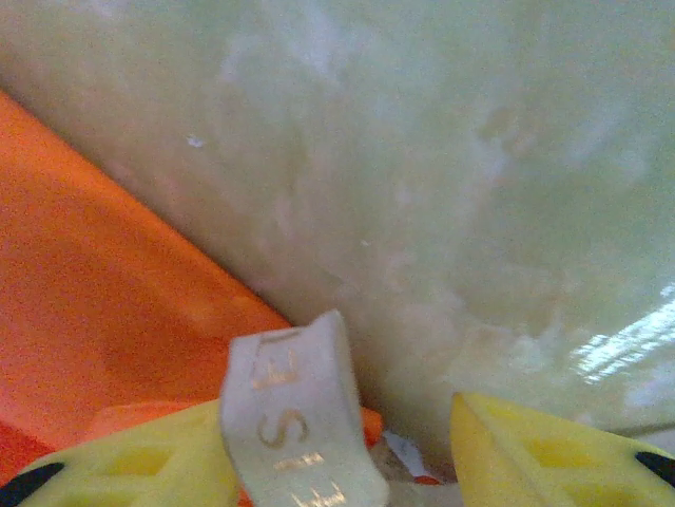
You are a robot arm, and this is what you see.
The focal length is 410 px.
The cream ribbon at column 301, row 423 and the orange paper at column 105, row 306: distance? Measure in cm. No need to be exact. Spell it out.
Six centimetres.
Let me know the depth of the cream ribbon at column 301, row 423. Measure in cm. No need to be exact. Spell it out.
Seven centimetres.
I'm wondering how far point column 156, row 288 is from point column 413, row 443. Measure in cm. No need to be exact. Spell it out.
Ten centimetres.
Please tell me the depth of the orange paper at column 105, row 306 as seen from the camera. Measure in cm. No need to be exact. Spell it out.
Eleven centimetres.
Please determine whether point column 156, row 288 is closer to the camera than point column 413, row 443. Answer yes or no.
Yes.
